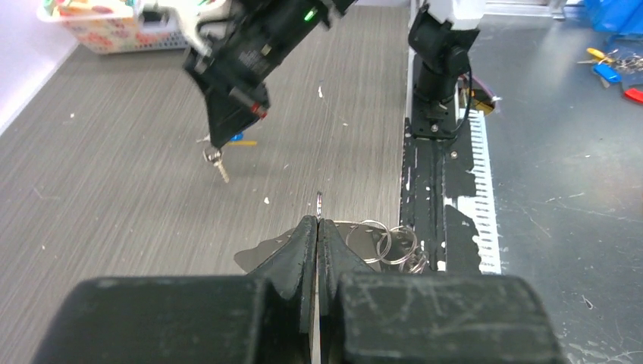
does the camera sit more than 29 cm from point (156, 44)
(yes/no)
yes
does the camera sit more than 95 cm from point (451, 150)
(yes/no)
no
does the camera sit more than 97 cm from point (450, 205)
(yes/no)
no
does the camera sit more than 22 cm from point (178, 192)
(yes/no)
yes
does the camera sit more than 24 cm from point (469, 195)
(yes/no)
yes
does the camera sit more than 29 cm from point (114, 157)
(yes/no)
yes
